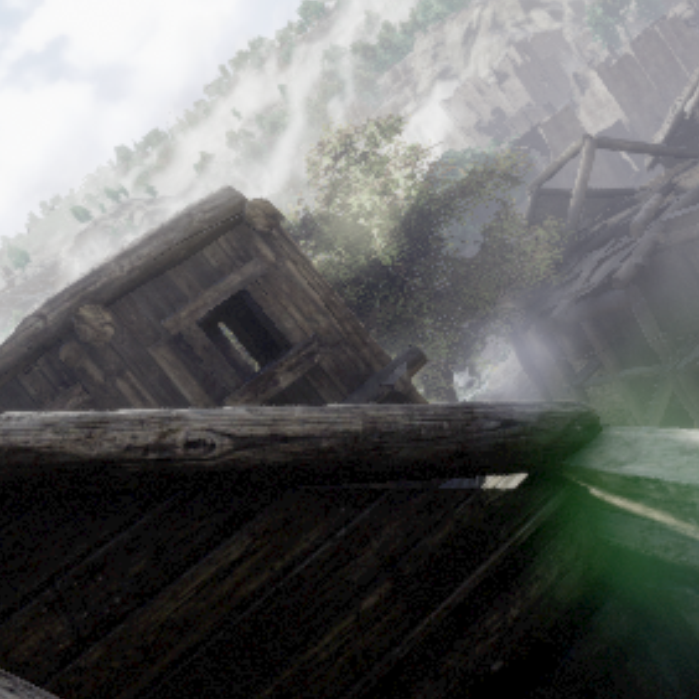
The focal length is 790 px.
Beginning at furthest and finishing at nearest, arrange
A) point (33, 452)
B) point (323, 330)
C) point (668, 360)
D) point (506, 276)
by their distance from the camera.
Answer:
point (506, 276), point (668, 360), point (323, 330), point (33, 452)

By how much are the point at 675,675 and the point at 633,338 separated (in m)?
20.5

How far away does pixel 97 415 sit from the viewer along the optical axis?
13.8 ft

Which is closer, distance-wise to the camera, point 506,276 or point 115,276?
point 115,276

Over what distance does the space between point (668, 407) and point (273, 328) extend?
1563 centimetres

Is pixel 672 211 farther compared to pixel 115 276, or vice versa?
pixel 672 211

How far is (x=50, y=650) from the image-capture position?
4.10 m

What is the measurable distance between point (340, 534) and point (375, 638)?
1.95 ft

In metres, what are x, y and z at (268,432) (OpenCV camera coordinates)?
(-0.42, 0.43, 4.36)

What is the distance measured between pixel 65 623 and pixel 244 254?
5930 millimetres

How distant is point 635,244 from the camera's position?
70.3ft

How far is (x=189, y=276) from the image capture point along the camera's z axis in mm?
9299

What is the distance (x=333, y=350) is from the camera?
32.0 feet

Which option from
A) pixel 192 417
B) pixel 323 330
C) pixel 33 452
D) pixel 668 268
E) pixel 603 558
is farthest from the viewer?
pixel 668 268

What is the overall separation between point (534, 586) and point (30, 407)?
5.84 metres

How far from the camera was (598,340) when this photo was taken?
22.6m

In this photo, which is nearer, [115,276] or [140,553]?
[140,553]

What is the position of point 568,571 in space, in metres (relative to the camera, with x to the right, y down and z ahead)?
(1.38, 1.37, 4.98)

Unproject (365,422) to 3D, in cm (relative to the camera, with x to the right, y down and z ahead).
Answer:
(10, 40, 452)

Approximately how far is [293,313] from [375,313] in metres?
13.0

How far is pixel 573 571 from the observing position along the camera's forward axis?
500cm

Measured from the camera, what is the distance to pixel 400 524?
15.2 ft

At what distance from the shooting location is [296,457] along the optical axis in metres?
4.39
